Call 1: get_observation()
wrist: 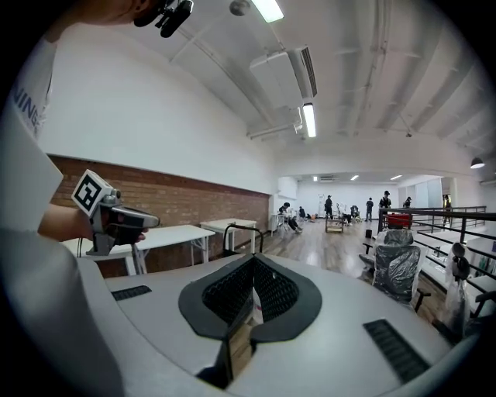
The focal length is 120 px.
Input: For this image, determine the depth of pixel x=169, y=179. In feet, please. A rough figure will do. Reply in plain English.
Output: The camera's distance to pixel x=169, y=179 comes out to 4ft.
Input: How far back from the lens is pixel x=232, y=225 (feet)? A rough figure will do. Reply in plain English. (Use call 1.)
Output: The z-distance from the camera to pixel x=232, y=225 is 4ft.
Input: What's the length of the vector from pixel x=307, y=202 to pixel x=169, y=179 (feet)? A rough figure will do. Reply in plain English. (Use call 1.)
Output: From pixel x=307, y=202 to pixel x=169, y=179 it is 20ft.
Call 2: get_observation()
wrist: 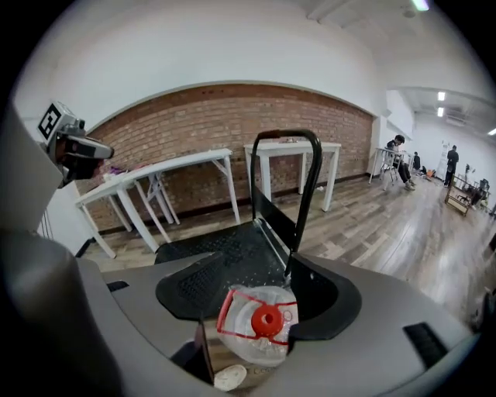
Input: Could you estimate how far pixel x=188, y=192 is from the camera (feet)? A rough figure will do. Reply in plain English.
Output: Measured from the camera, pixel x=188, y=192 is 4ft away.
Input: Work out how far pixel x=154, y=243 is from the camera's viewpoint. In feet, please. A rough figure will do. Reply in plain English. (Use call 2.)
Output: The z-distance from the camera to pixel x=154, y=243 is 3ft.
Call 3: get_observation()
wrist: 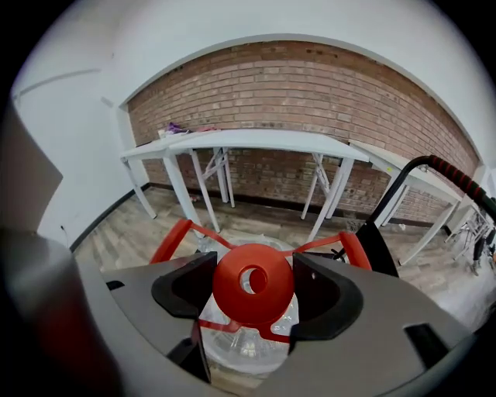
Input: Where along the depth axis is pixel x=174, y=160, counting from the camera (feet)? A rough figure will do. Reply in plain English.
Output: Relative to the camera, pixel x=174, y=160 sits at a depth of 2ft.
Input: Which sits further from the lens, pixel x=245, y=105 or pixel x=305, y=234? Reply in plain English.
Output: Comparing pixel x=245, y=105 and pixel x=305, y=234, the more distant object is pixel x=305, y=234.
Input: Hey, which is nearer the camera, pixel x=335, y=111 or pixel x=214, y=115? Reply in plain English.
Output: Between pixel x=335, y=111 and pixel x=214, y=115, the lens is nearest to pixel x=335, y=111.
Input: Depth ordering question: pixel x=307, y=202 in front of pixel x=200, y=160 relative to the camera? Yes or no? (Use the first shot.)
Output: no
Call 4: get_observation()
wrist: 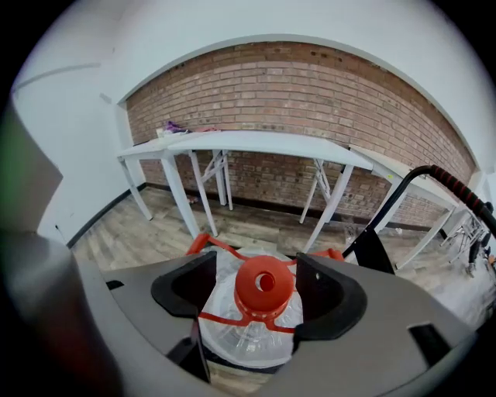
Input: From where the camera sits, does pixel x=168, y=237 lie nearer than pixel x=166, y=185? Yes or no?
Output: yes
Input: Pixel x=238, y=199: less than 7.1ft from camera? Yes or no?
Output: yes
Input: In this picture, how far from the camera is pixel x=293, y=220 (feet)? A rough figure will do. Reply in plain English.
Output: The distance from the camera to pixel x=293, y=220 is 4ft.
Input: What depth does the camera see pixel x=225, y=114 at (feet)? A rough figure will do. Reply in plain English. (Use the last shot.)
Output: Relative to the camera, pixel x=225, y=114 sits at a depth of 3ft.
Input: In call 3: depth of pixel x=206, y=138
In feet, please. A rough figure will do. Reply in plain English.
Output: The depth at pixel x=206, y=138 is 2ft.
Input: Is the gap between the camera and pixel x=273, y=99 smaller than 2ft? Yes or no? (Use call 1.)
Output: no
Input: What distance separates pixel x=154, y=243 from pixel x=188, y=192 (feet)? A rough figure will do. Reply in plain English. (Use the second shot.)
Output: Straight-line distance, pixel x=154, y=243 to pixel x=188, y=192: 2ft.
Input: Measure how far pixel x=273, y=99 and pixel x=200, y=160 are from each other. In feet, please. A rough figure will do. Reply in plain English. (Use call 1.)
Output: Taking depth into account, pixel x=273, y=99 and pixel x=200, y=160 are 5ft apart.
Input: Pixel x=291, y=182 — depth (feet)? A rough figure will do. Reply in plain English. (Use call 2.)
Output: Along the camera's viewing axis, pixel x=291, y=182 is 5ft out.
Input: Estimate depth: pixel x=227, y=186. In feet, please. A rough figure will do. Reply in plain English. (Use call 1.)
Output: Along the camera's viewing axis, pixel x=227, y=186 is 8ft out.
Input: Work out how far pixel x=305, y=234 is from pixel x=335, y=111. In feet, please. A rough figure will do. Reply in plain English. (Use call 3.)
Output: The distance separating pixel x=305, y=234 and pixel x=335, y=111 is roughly 3ft.
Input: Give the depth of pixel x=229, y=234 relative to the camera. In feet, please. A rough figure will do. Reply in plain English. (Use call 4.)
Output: Pixel x=229, y=234 sits 3ft from the camera.
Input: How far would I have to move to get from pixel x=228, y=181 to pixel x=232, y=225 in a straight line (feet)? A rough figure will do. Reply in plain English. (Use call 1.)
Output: Pixel x=232, y=225 lies at a distance from pixel x=228, y=181 of about 3ft.
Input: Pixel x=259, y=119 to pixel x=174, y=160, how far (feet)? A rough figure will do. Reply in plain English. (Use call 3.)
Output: The 3D distance between pixel x=259, y=119 and pixel x=174, y=160 comes to 2ft.
